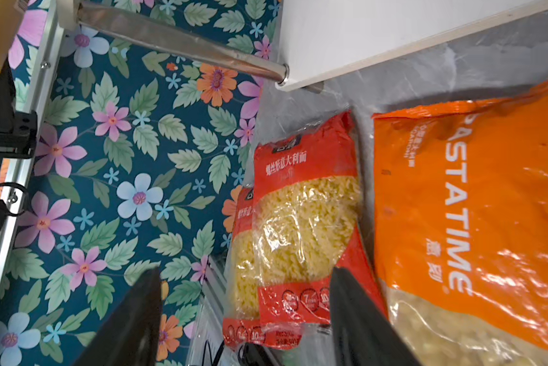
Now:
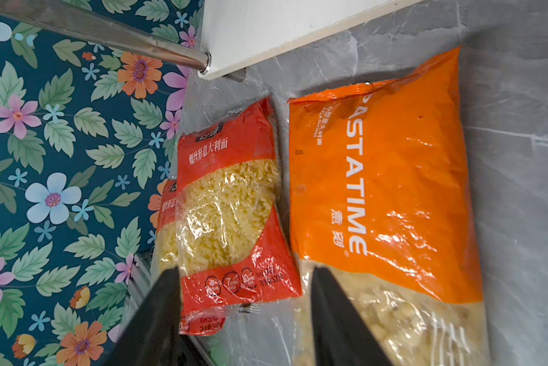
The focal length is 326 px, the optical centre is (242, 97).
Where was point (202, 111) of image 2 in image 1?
[276, 120]
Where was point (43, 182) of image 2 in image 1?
[131, 181]
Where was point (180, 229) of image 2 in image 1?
[256, 239]
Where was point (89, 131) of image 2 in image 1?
[170, 136]
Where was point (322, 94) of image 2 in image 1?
[413, 111]
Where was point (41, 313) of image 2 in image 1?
hidden
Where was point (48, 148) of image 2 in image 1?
[136, 150]
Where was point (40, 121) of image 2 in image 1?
[130, 125]
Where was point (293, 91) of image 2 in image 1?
[377, 105]
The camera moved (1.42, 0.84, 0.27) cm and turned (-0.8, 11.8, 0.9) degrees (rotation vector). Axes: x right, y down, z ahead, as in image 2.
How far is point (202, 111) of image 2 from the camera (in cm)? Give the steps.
Match in image 1: (276, 120)
Lens distortion: small
Corrected for the turn = (276, 120) rotated by (0.8, -11.8, -0.9) degrees = (209, 115)
Parallax in x = 209 - 202 = 7 px, too small to triangulate
Estimated depth ≈ 57.3 cm
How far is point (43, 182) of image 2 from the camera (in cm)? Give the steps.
Match in image 1: (131, 181)
Lens distortion: small
Corrected for the turn = (131, 181) rotated by (0.8, -11.8, -0.9) degrees = (51, 187)
Parallax in x = 51 - 43 = 8 px, too small to triangulate
Estimated depth ≈ 58.2 cm
